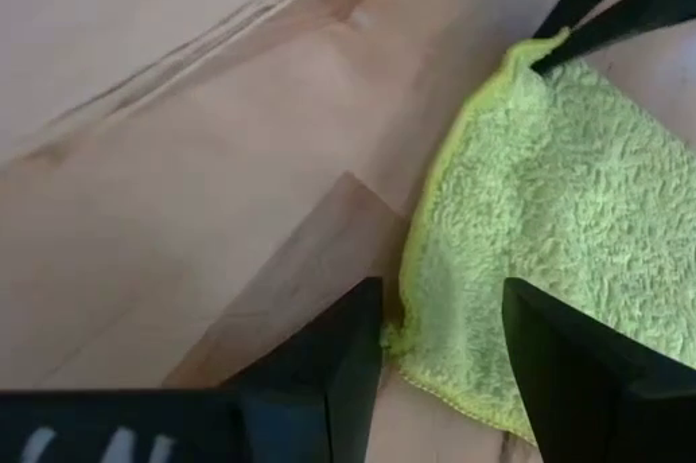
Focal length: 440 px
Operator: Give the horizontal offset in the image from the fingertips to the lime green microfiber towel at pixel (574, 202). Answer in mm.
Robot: 49 millimetres to the right
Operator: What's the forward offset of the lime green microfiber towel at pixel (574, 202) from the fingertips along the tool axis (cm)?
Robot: 4.7 centimetres
